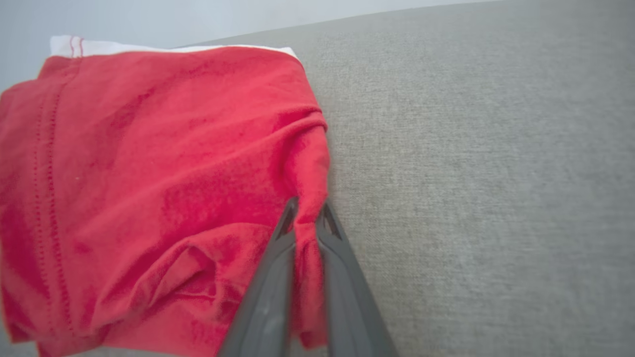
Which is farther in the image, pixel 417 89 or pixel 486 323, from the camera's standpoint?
pixel 417 89

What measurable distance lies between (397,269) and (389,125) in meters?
0.09

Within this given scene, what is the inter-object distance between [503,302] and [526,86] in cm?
13.8

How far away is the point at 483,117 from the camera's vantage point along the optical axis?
0.452ft

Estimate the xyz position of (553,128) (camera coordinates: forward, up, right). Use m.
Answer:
(0.126, 0.037, 0.126)

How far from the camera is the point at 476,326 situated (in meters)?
0.09

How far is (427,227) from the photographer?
10.9 centimetres

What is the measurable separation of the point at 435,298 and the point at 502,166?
0.246 ft

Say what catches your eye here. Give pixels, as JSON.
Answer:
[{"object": "fabric", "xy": [148, 188]}]

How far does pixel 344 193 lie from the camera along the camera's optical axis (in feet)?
0.41

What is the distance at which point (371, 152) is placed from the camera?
138 millimetres

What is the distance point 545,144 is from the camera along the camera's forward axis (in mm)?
121

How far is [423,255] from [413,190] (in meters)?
0.03

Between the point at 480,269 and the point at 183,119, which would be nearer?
the point at 480,269

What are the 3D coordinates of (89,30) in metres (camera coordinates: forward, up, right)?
(0.512, 0.379, -0.523)

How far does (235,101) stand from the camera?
0.14m

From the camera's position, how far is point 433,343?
0.09 m

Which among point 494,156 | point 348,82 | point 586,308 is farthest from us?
point 348,82
